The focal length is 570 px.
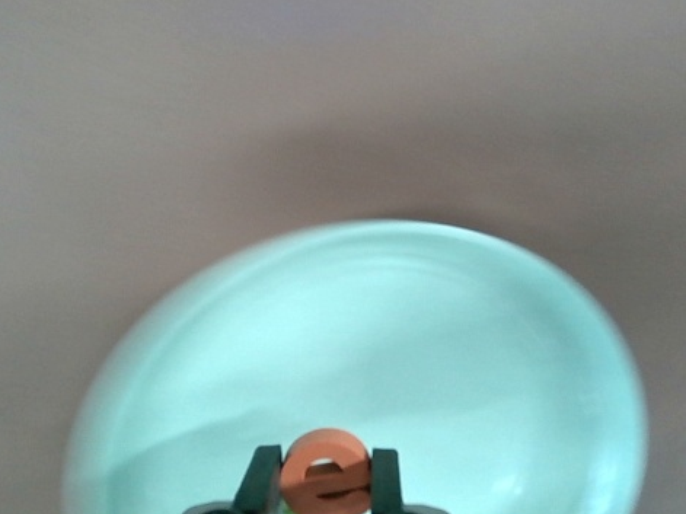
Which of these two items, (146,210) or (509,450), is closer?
(146,210)

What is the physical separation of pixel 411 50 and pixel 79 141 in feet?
0.354

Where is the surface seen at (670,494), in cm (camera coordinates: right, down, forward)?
(14.5, 10.5, 23.8)

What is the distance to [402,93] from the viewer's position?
186 millimetres

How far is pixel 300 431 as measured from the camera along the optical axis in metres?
0.205

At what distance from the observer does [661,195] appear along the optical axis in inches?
8.06

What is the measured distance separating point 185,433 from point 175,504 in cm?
3.0

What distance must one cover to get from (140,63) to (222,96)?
0.084ft

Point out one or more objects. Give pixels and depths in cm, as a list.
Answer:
- plate [479, 351]: 20.4 cm

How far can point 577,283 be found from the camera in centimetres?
20.9

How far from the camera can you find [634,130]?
0.649 feet

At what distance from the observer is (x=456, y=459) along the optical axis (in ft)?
0.706

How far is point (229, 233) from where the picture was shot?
18.9 centimetres

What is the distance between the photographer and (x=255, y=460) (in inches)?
5.83

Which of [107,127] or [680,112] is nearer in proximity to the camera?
[107,127]

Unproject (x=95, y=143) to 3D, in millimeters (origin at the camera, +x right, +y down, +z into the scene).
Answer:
(-76, -35, 178)

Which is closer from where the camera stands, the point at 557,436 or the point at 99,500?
the point at 99,500

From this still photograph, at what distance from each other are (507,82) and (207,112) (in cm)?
9.9
